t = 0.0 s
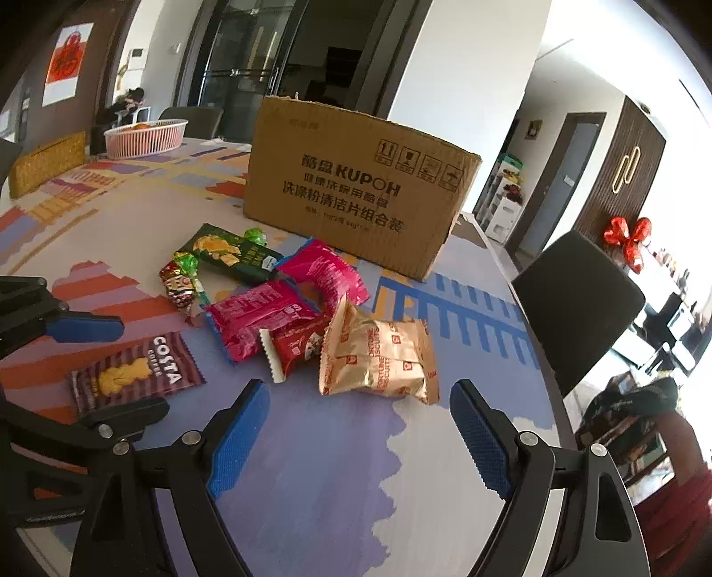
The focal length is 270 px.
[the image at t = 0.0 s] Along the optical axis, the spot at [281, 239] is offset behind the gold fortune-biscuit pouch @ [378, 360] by 13 cm.
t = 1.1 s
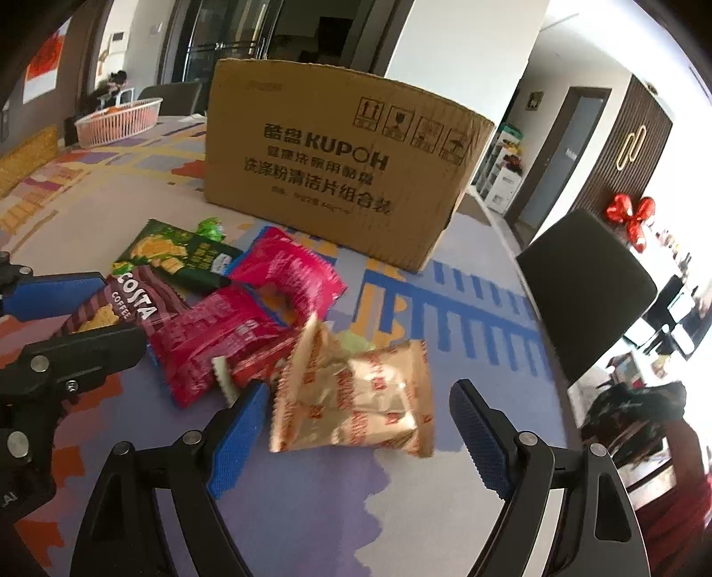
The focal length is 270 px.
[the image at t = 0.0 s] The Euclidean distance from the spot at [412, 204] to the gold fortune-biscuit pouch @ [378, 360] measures 16 cm.
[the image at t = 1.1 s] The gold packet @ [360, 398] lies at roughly 11 cm from the camera.
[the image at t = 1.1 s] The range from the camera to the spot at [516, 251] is 240 cm.
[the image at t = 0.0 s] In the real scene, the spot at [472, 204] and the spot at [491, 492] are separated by 147 cm, point to point.
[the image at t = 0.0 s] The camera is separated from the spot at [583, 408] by 128 cm.
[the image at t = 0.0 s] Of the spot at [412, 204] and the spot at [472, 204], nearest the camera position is the spot at [412, 204].
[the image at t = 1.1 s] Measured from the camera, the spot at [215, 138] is 18 cm away.
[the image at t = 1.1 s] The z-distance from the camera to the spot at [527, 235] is 275 cm.
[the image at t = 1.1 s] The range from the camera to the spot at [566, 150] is 221 cm.
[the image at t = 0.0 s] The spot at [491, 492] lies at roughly 13 cm from the camera.
